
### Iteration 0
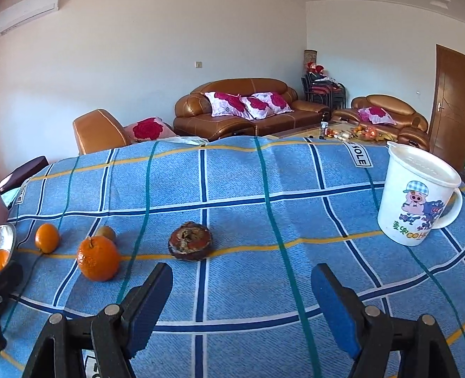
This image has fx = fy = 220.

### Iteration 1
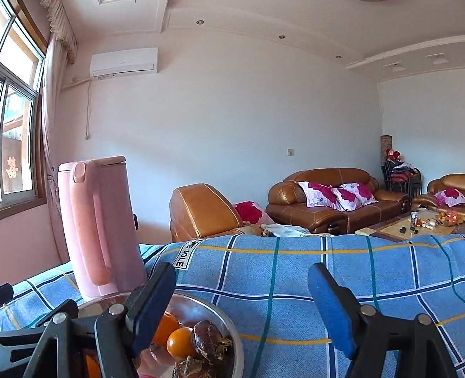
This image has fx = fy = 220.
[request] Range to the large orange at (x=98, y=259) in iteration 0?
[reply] 16.6 cm
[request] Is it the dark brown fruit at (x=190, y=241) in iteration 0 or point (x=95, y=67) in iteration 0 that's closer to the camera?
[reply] the dark brown fruit at (x=190, y=241) in iteration 0
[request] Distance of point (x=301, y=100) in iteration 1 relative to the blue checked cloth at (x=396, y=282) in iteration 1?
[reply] 312.2 cm
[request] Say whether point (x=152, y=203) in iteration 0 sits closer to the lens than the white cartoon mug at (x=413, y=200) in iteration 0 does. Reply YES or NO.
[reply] NO
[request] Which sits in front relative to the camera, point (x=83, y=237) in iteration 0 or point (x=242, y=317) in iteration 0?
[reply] point (x=242, y=317) in iteration 0
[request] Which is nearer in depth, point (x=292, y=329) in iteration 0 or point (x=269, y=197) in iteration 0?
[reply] point (x=292, y=329) in iteration 0
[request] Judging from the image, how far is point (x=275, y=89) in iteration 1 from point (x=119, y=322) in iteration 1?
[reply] 308.5 cm
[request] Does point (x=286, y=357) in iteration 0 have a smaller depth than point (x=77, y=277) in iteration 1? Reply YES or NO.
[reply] YES
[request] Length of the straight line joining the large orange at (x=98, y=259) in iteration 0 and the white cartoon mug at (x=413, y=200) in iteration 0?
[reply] 31.6 cm
